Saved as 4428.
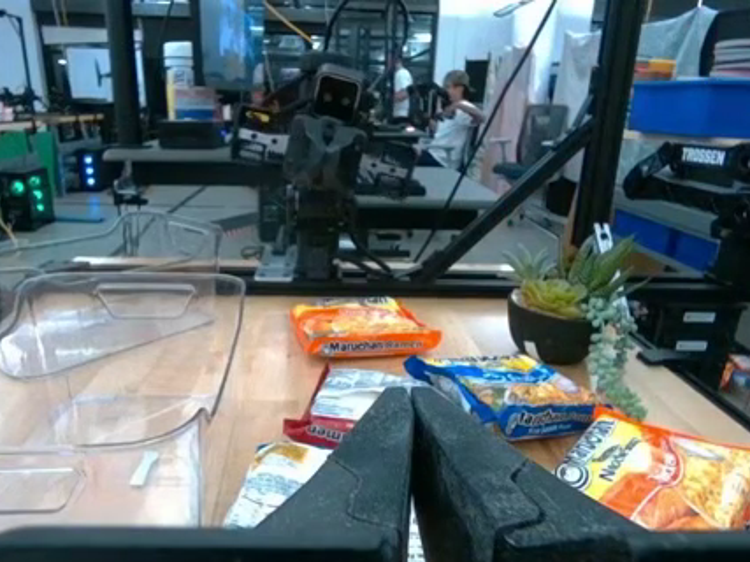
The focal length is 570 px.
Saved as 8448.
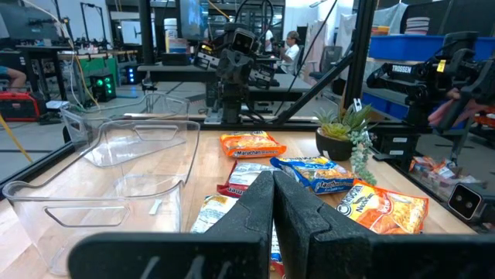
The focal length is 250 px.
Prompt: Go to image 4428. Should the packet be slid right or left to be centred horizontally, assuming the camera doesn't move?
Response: left

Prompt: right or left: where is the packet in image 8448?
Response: right

